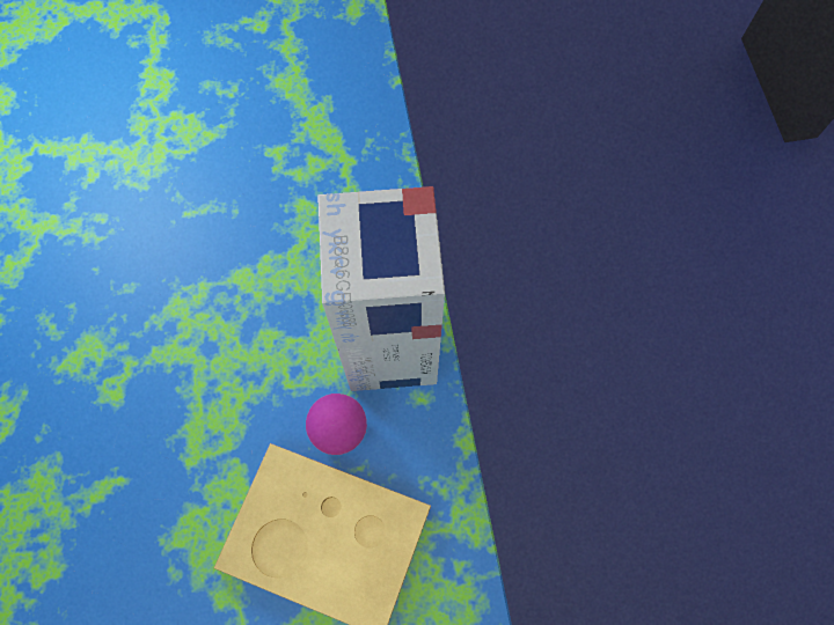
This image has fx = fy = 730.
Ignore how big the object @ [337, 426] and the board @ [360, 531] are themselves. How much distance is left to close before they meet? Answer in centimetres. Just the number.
1
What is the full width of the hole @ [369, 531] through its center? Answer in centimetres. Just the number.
3
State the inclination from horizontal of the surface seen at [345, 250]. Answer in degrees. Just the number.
0
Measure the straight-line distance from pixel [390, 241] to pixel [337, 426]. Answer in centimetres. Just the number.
21
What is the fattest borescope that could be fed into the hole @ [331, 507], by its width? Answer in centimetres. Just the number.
2
